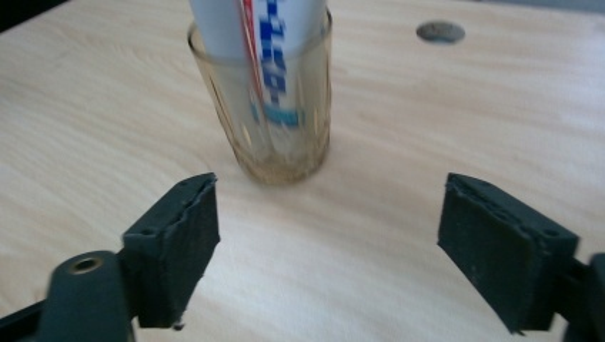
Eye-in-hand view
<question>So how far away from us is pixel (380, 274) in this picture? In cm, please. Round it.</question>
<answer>18</answer>
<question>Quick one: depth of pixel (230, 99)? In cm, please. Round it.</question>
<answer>17</answer>
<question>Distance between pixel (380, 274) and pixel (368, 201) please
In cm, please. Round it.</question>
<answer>5</answer>
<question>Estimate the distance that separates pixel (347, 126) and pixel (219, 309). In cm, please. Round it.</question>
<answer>16</answer>
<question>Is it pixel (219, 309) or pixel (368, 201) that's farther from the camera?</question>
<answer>pixel (368, 201)</answer>
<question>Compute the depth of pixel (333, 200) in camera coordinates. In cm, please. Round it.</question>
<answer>21</answer>
